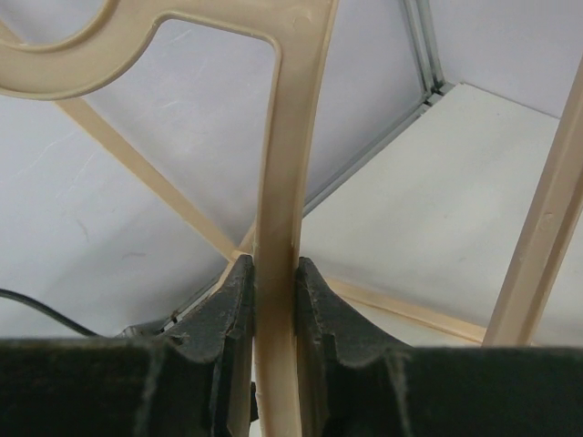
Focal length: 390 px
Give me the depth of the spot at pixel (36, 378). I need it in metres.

0.031

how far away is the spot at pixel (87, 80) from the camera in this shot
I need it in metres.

0.116

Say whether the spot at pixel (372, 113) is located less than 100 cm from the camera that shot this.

yes

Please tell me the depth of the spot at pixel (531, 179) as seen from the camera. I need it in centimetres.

53.3

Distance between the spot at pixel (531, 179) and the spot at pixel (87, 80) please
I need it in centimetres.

56.7

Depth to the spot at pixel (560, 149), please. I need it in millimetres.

143

